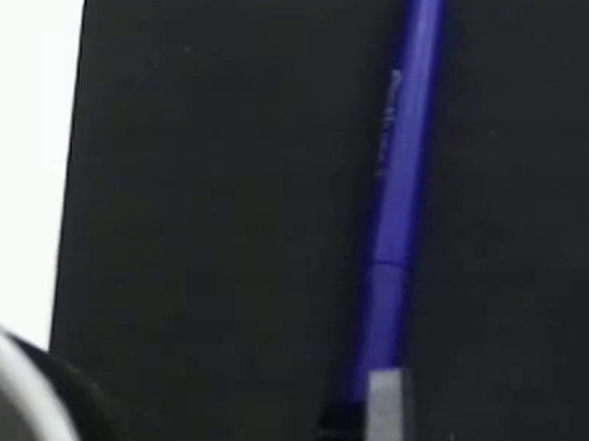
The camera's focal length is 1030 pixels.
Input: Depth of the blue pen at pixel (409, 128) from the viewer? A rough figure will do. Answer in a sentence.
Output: The blue pen at pixel (409, 128) sits about 9 inches away.
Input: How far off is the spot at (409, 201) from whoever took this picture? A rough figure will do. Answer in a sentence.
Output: The camera is 9 inches from the spot at (409, 201).
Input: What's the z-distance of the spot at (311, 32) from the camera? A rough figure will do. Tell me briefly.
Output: Looks like 10 inches.
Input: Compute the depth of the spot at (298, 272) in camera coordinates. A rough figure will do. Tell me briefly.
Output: Roughly 9 inches from the viewpoint.
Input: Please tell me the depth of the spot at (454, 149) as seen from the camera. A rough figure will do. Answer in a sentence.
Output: I'd say 10 inches.
